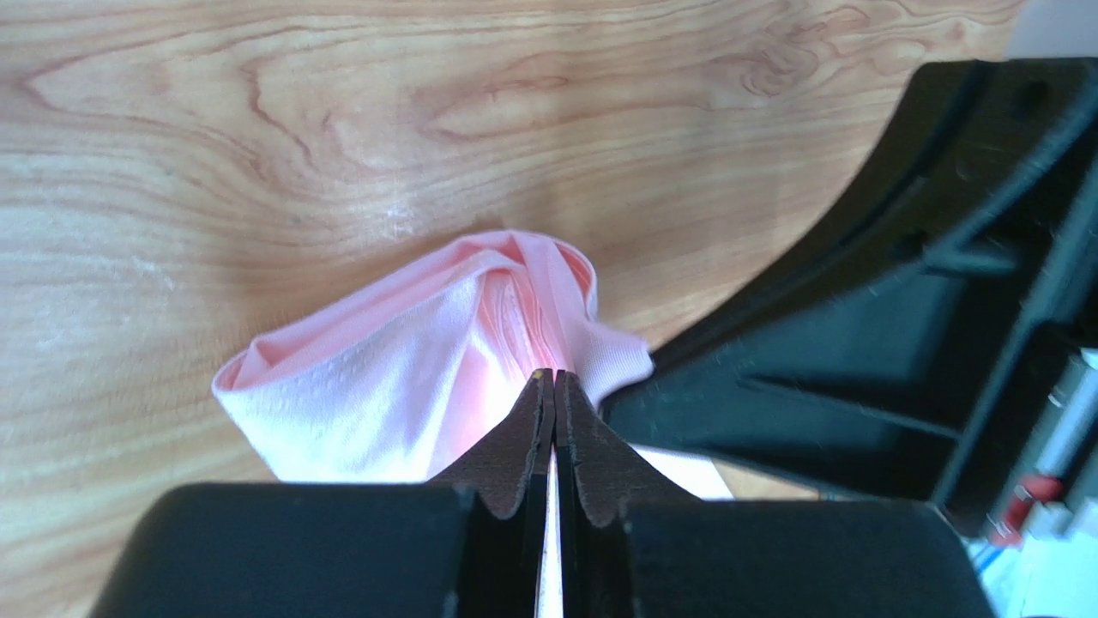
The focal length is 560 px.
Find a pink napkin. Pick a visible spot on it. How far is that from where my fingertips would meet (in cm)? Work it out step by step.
Where the fingertips would meet: at (554, 385), depth ≈ 14.9 cm
Pink napkin: at (360, 393), depth ≈ 15.2 cm
Ahead = object depth - fingertip depth = 15.2 - 14.9 = 0.3 cm
Right of the fingertips ≈ -5.3 cm
Down from the fingertips ≈ 0.3 cm
Total distance = √(ahead² + right² + down²) = √(0.3² + (-5.3)² + 0.3²) = 5.3 cm
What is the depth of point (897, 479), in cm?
13.6
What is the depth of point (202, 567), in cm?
3.0
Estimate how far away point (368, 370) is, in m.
0.152
